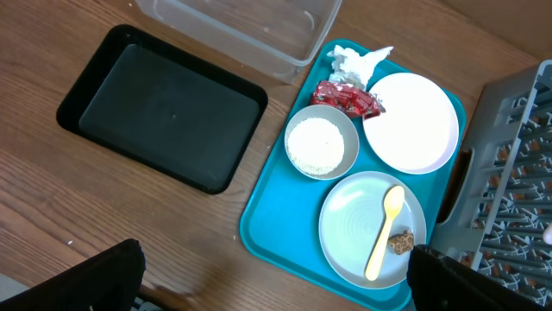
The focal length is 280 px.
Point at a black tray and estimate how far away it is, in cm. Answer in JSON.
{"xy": [153, 103], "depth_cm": 45.8}
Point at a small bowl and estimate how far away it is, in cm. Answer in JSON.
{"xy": [323, 111], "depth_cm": 45.9}
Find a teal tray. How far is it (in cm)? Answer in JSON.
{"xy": [279, 225], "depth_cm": 45.1}
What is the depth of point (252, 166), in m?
0.464
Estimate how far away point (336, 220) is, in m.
0.462
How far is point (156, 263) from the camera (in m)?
0.418
